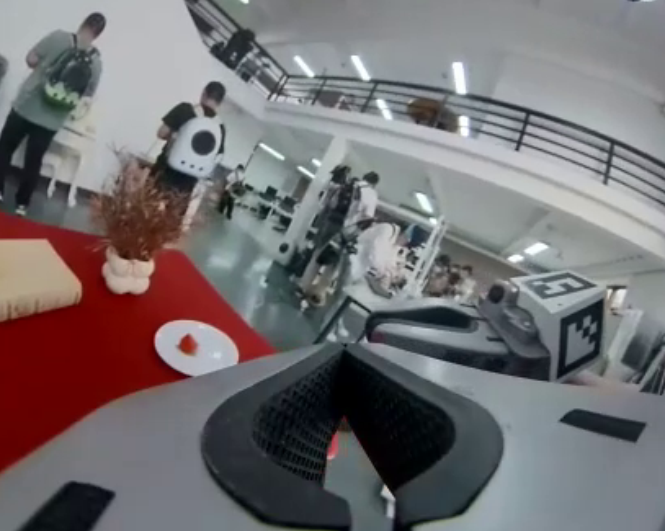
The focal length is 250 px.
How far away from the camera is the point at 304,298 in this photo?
306.5 cm

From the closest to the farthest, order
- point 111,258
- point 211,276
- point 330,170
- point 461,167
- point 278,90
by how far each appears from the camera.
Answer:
point 111,258 → point 211,276 → point 461,167 → point 330,170 → point 278,90

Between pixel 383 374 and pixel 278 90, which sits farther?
pixel 278 90

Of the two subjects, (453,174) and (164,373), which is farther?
(453,174)

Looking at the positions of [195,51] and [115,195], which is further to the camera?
[195,51]

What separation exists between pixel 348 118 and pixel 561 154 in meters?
3.257

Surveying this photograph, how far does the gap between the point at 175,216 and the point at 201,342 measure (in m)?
0.248

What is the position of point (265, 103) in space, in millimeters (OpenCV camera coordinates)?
(-1489, -3463, 4536)

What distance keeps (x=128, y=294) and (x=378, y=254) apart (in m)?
2.020

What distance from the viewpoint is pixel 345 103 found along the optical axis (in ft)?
13.156

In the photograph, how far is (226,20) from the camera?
3213 mm

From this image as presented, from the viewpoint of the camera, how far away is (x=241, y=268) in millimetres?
3035

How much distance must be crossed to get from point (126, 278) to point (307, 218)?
3562mm

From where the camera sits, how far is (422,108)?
11.111ft

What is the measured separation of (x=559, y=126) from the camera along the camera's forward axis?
7.600 ft

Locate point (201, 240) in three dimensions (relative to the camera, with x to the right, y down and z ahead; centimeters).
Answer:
(-182.4, -30.3, 321.4)

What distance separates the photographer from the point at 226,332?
1.745 feet

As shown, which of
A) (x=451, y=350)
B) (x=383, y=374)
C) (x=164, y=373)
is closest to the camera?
(x=383, y=374)

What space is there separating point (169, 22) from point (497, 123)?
14.873ft

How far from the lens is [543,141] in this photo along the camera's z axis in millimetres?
2457

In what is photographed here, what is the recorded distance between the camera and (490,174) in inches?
103.67

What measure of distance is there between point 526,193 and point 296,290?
123.88 inches

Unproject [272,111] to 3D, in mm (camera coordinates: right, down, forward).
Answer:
(-1310, -3211, 4505)
